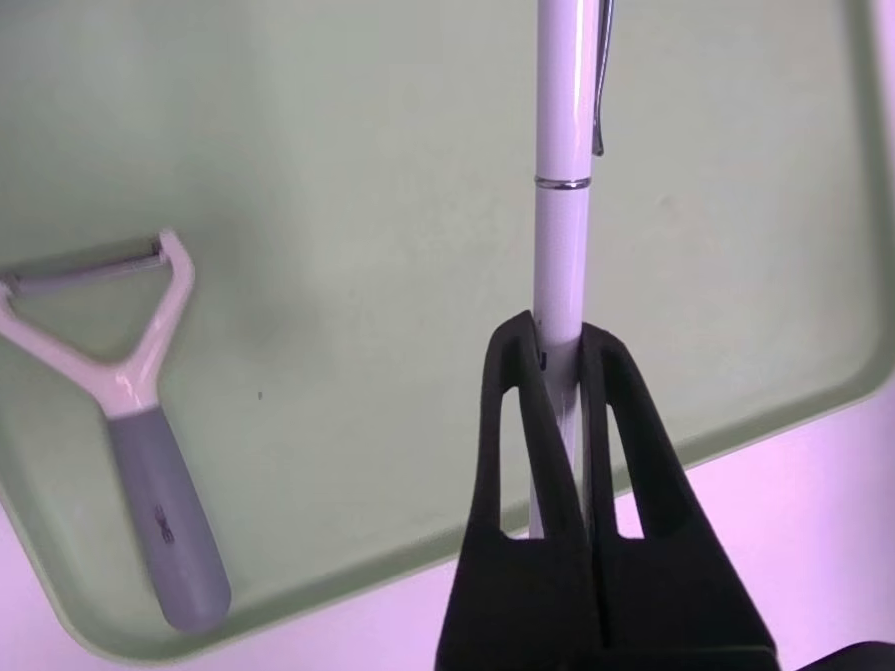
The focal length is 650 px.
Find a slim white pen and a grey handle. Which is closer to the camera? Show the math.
Slim white pen: at (571, 46), depth ≈ 9.0 cm
Grey handle: at (171, 526), depth ≈ 22.4 cm
Comparison: 9.0 < 22.4
Closer to the camera: slim white pen
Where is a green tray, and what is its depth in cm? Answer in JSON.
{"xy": [304, 128], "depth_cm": 23.5}
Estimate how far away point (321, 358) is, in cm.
24.9
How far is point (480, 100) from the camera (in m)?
0.249
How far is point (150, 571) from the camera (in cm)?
22.9
